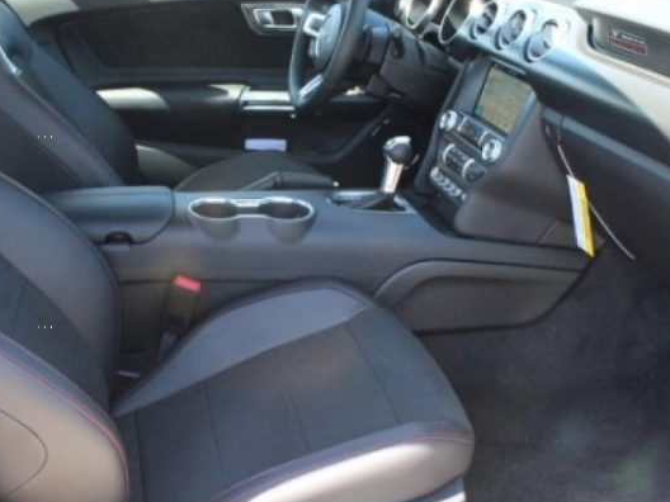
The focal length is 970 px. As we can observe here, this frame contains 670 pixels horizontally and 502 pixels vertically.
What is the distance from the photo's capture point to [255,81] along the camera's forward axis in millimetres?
3086

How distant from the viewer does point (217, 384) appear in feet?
5.26

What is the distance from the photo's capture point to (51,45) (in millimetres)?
2960

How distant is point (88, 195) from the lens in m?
2.00

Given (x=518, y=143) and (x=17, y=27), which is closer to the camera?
(x=518, y=143)

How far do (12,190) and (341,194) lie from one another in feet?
2.61

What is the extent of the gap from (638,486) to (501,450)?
278 mm

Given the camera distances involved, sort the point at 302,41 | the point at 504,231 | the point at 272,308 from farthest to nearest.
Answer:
1. the point at 302,41
2. the point at 504,231
3. the point at 272,308

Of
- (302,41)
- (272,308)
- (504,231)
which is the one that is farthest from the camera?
(302,41)

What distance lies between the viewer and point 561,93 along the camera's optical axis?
5.99 ft

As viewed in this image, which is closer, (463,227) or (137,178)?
(463,227)

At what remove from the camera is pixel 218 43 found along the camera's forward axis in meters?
3.09

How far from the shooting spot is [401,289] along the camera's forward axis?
202cm

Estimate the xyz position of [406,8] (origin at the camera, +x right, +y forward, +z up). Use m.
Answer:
(0.20, 2.70, 0.67)

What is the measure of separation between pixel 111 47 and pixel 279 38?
53 centimetres

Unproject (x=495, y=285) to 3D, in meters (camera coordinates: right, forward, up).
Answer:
(0.34, 2.10, -0.07)

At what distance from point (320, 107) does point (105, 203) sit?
642mm

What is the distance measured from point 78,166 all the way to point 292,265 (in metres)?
0.58

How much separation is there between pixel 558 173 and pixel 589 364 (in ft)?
1.51

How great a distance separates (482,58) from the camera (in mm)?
2214

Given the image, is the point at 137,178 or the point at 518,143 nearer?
the point at 518,143

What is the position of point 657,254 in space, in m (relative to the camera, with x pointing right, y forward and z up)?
(0.59, 1.81, -0.01)

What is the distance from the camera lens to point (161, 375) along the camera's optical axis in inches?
65.3
